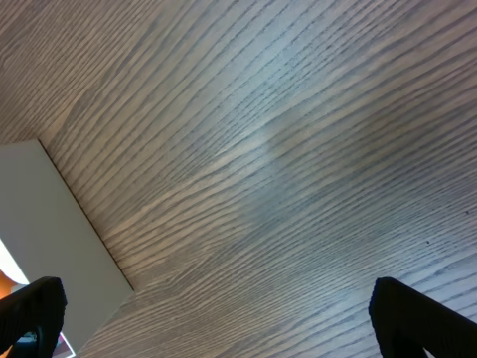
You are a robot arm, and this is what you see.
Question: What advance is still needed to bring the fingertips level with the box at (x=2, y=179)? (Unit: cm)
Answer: In the gripper's forward direction, the gap from the tips to the box at (x=2, y=179) measures 17.6 centimetres.

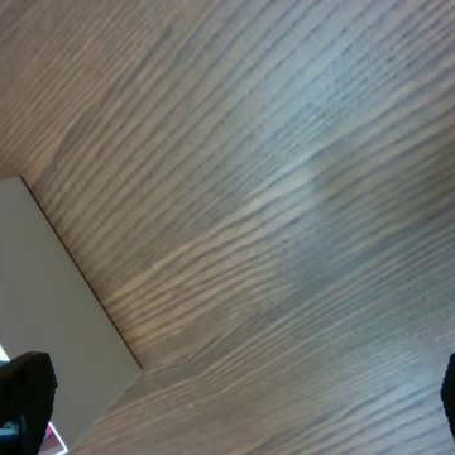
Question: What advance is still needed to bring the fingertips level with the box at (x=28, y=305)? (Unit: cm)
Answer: In the gripper's forward direction, the gap from the tips to the box at (x=28, y=305) measures 16.0 centimetres.

